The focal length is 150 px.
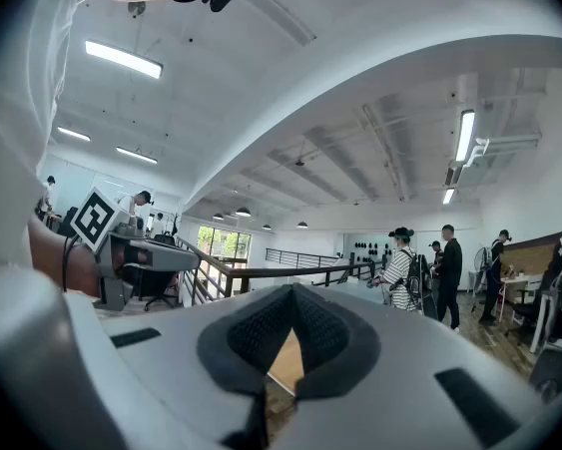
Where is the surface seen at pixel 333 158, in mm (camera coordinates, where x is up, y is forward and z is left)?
(1666, 3378, -1313)

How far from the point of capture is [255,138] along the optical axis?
125.6 cm

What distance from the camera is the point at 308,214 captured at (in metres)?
7.19

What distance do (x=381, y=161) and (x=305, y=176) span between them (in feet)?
7.76

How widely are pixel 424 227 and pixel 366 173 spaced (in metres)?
3.15

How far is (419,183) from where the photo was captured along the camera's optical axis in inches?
135.34

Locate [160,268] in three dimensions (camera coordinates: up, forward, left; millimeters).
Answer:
(-66, 186, 175)

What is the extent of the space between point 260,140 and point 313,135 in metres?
2.17

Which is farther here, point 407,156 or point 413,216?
point 413,216

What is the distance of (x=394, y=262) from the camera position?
1.40m

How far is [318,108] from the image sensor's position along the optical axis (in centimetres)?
79.9

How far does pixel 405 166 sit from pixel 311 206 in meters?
4.56

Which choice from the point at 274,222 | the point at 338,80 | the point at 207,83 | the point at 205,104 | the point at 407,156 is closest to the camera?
the point at 338,80

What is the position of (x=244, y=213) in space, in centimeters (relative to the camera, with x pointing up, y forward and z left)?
(38.9, 492.7, 122.9)

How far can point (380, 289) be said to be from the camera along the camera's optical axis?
1821 millimetres

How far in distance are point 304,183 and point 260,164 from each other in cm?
183.7

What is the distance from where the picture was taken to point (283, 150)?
3686 millimetres

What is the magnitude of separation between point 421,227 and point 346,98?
5942mm

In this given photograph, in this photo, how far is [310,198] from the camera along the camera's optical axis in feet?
22.11

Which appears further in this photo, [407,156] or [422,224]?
[422,224]

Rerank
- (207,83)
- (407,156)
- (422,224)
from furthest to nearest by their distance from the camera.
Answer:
(422,224), (407,156), (207,83)

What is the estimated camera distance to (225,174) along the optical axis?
6.680 ft

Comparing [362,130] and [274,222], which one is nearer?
[362,130]
